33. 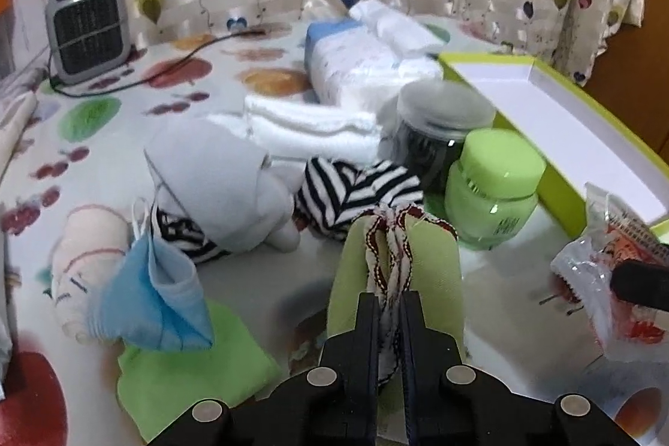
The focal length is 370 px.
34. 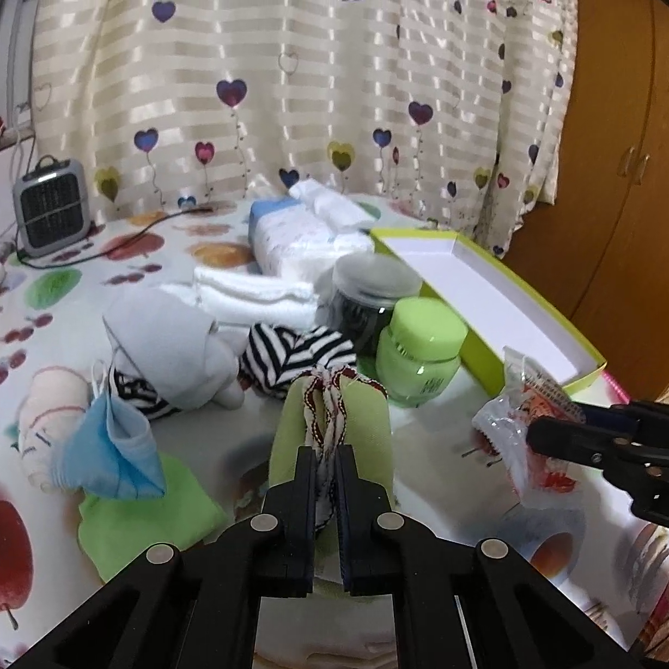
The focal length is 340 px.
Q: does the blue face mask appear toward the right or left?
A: left
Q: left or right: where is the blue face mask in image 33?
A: left
